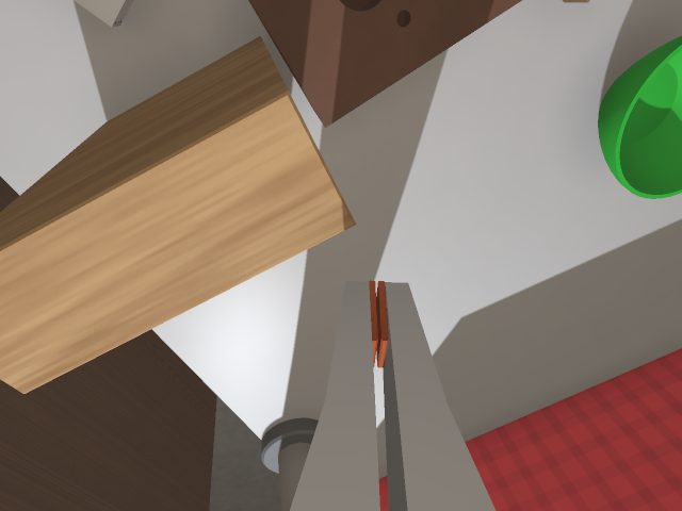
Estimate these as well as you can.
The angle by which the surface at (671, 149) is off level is 58°.
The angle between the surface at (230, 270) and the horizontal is 0°.
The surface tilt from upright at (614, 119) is 19°.
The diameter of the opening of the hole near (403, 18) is 0.3 inches.
